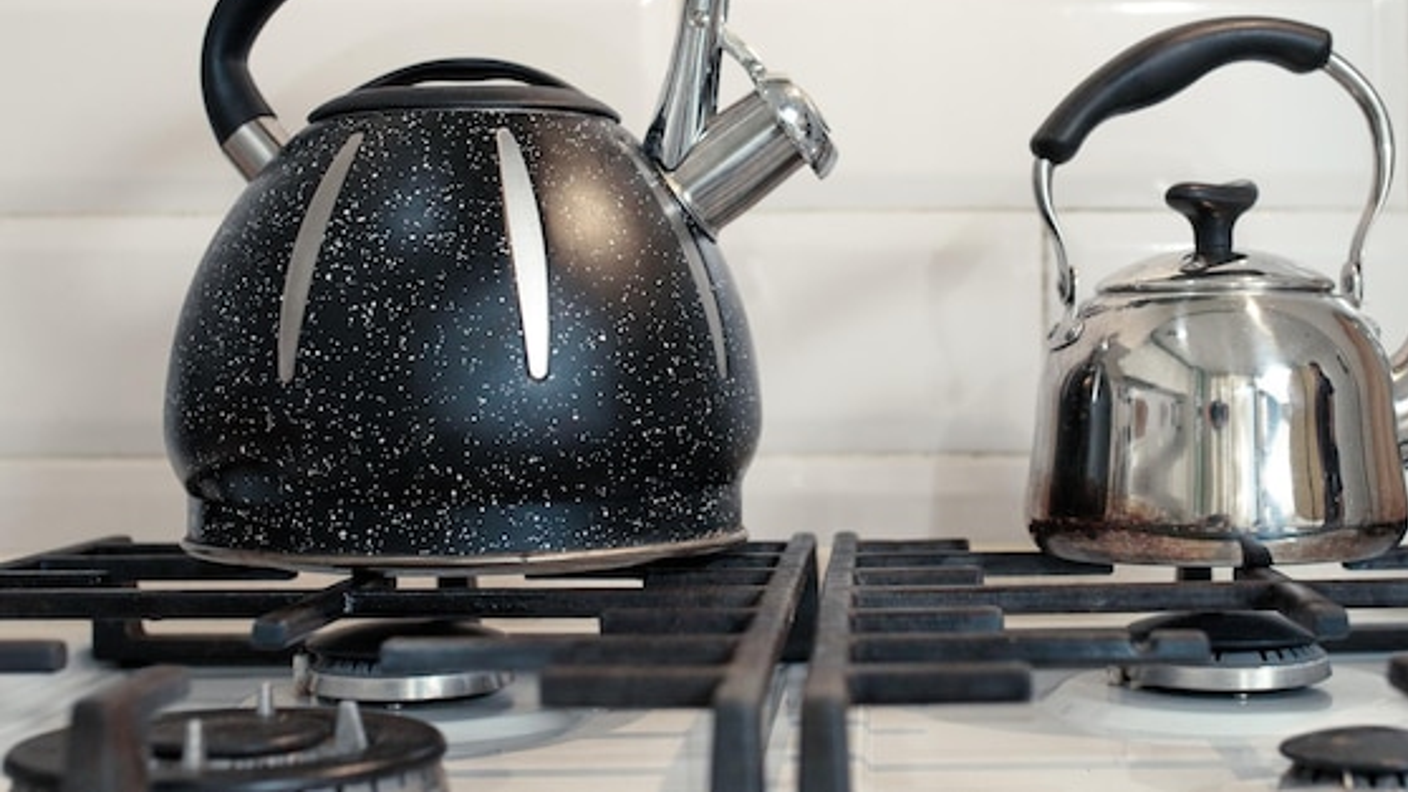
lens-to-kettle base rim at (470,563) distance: 857 mm
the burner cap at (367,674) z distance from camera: 834 mm
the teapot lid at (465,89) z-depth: 928 mm
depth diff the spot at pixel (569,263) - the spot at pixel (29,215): -310 mm
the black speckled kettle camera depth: 876 mm
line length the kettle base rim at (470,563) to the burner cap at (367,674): 48 mm
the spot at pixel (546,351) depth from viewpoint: 870 mm
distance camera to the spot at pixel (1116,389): 957 mm
